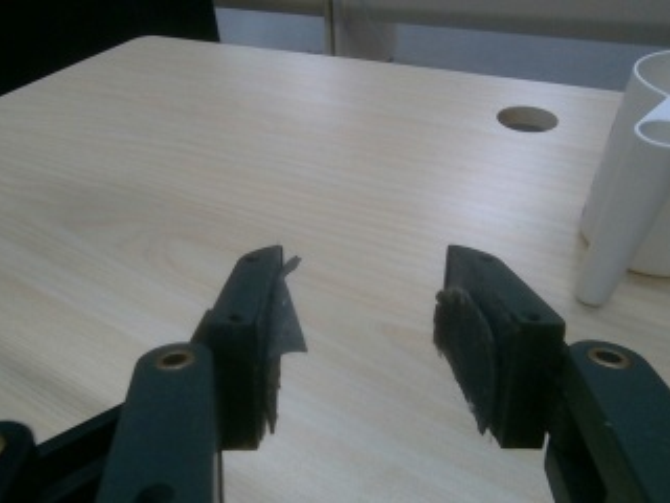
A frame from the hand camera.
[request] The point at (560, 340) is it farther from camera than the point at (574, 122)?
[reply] no
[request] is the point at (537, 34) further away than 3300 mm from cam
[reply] no
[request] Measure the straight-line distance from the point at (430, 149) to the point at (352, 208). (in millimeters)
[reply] 97 mm
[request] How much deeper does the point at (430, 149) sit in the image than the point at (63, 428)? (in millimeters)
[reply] 160 mm
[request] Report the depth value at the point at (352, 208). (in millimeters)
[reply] 316 mm
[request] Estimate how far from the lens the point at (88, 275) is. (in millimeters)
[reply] 280 mm
